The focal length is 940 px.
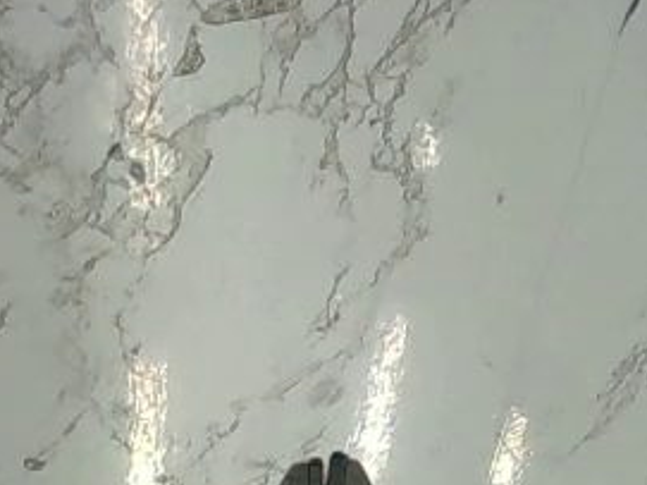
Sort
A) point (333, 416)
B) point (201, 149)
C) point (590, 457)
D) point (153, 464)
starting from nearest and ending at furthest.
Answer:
point (201, 149), point (153, 464), point (333, 416), point (590, 457)

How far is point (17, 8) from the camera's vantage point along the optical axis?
8.06 inches

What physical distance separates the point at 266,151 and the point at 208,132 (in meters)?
0.017

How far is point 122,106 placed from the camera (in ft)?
0.743

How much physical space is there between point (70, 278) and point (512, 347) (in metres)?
0.166

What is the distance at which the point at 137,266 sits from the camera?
0.825ft

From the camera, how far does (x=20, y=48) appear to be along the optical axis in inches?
8.24

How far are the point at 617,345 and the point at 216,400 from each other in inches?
6.59

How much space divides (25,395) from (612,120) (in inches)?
7.67

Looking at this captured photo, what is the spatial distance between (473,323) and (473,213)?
0.047m

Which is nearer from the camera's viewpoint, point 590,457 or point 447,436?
point 447,436

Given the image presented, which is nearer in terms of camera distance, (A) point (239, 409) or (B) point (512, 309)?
(A) point (239, 409)

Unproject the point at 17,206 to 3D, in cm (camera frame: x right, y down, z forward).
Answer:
(-7.3, -0.8, 22.8)

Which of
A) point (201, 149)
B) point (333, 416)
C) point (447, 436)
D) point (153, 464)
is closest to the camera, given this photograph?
point (201, 149)

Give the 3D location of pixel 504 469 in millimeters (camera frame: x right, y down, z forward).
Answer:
(75, 94, 379)

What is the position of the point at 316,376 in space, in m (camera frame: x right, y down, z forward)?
(-0.002, 0.044, 0.302)

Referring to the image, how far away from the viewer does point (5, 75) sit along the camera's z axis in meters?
0.211

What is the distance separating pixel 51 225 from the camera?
235mm

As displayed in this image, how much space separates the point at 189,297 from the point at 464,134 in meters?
0.091

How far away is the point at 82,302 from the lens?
0.820 ft

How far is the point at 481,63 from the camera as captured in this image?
264mm

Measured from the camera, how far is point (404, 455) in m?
0.345

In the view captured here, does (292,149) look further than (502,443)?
No
